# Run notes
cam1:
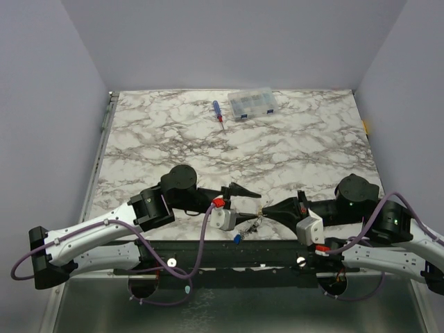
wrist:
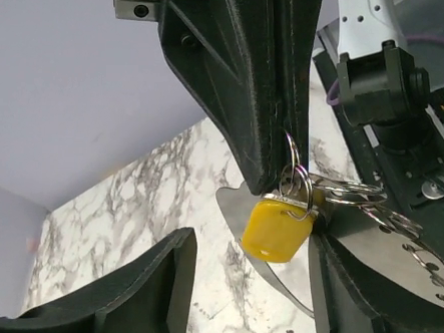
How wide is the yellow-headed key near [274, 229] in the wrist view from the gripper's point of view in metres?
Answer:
0.02 m
